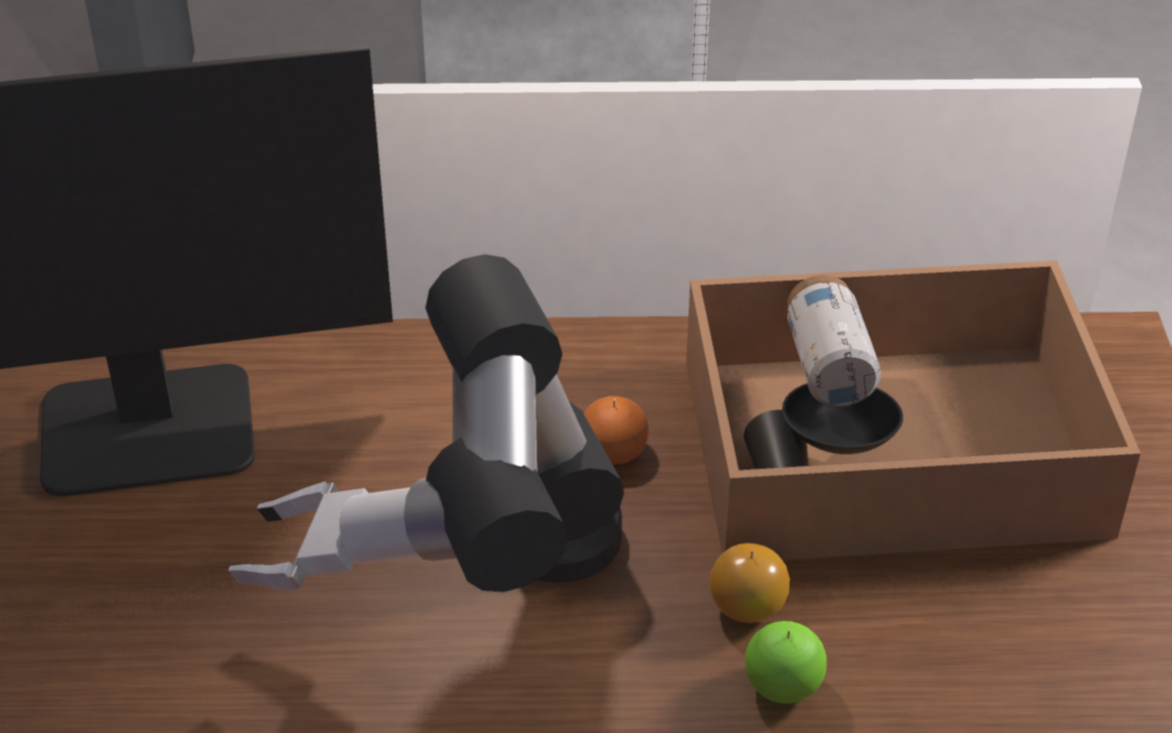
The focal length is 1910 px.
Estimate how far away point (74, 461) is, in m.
1.990
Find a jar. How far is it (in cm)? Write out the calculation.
Position in the image: (832, 341)
Edge pixels: (797, 352), (865, 329)
Size in the image = √((865 - 797)² + (352 - 329)²) = 72 px
Actual size ≈ 7.2 cm
Depth = focal length · actual size / size in the image = 1910 · 7.2 / 72 = 191.0 cm
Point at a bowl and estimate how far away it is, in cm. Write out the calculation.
Position in the image: (842, 421)
Edge pixels: (784, 416), (901, 423)
Size in the image = √((901 - 784)² + (423 - 416)²) = 117 px
Actual size ≈ 11.9 cm
Depth = focal length · actual size / size in the image = 1910 · 11.9 / 117 = 194.3 cm
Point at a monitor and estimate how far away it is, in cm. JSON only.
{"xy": [181, 246], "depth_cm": 188.3}
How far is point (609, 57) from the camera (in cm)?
346.4
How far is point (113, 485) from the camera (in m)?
1.966
